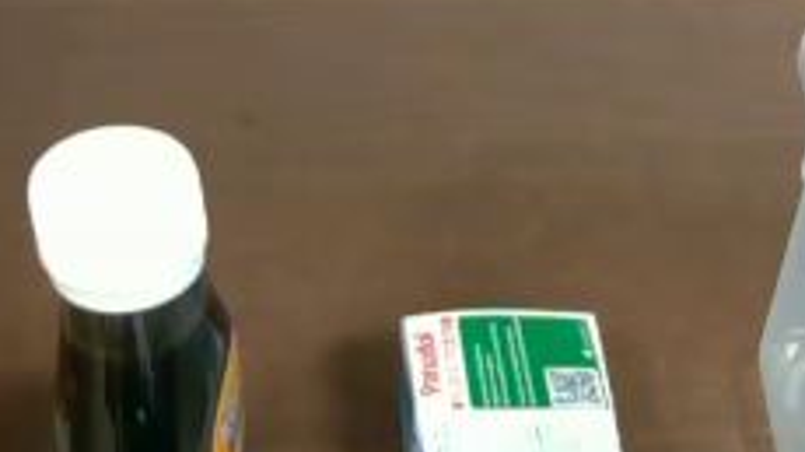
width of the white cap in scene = 2.8 cm
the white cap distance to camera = 19.7 cm
